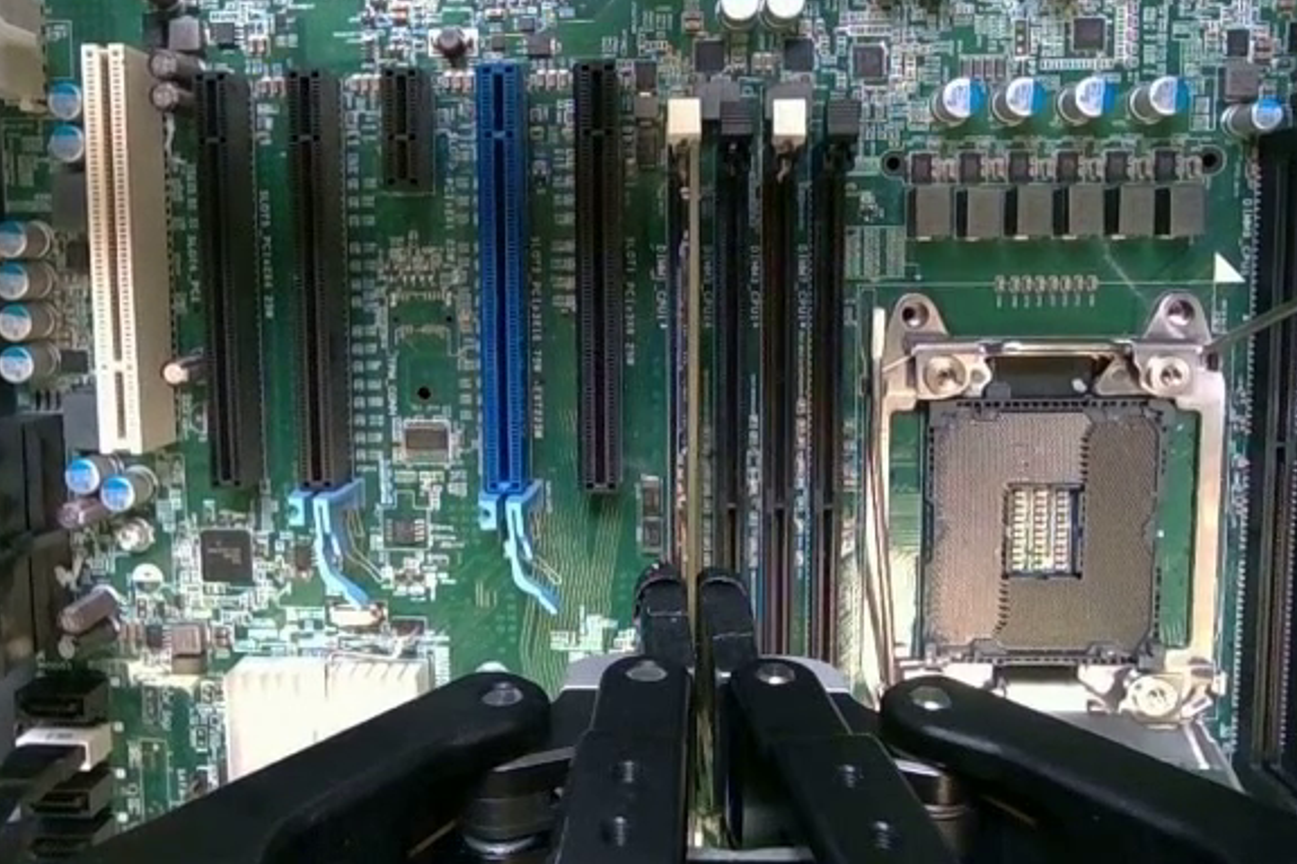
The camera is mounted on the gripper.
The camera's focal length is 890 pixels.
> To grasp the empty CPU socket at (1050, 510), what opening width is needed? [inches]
It's about 1.9 inches across.
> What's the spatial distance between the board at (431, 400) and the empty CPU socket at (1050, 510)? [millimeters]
Roughly 138 millimeters.
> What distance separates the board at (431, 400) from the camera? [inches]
Close to 7.8 inches.
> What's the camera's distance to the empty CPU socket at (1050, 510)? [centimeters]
About 19.2 centimeters.
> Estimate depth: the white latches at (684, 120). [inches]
That's 6.8 inches.
